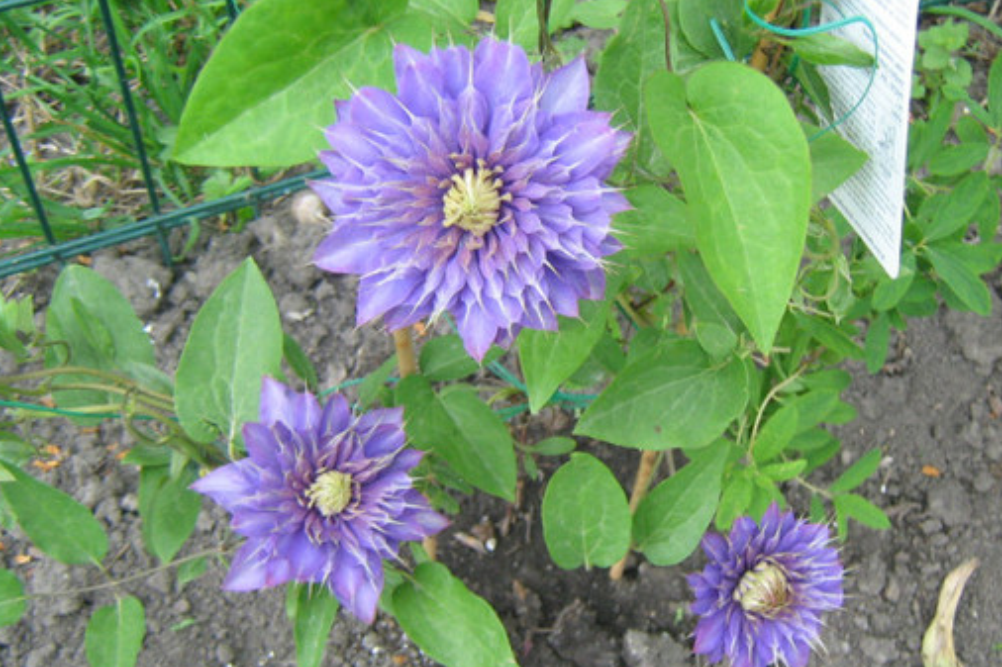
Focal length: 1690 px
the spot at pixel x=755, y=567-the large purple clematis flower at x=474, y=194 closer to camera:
The large purple clematis flower at x=474, y=194.
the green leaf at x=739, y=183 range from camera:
0.625 m.
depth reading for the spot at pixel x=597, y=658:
0.947 m.
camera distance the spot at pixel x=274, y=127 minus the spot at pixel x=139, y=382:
-0.137 m.
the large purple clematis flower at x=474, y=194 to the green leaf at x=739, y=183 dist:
0.098 m.
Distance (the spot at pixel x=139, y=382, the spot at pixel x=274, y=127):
0.190 m.
